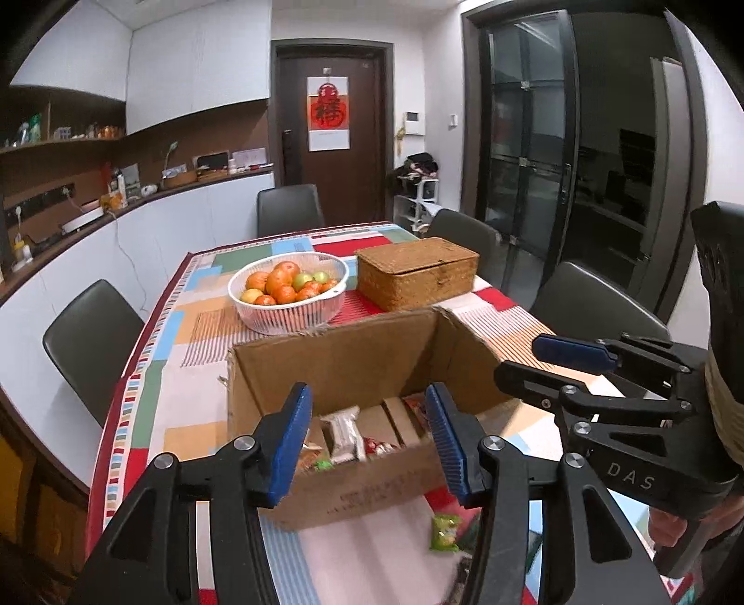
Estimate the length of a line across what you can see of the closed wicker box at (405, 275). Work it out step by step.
Actual span ~ 28.2 cm
Edge pixels: (357, 283), (477, 264)
Span in the image = sqrt((477 - 357)**2 + (283 - 264)**2) = 121 px
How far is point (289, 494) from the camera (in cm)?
16.7
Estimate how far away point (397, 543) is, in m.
0.223
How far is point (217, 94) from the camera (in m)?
1.184
